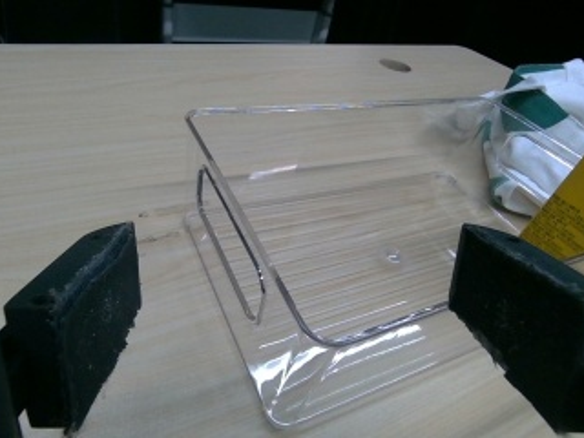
* **real distance point <358, 292> to point <291, 181>:** 0.12 m
* **point <4, 179> depth estimate:** 0.27 m
* **true distance point <455, 373> to point <329, 229>:** 0.12 m
* **more distant of point <198, 141> / point <398, 208>:** Point <398, 208>
* **point <329, 229> vs point <358, 292> farther:** Point <329, 229>
* **point <455, 373> camera depth:** 0.23 m
* **point <291, 181> depth (from camera):** 0.33 m
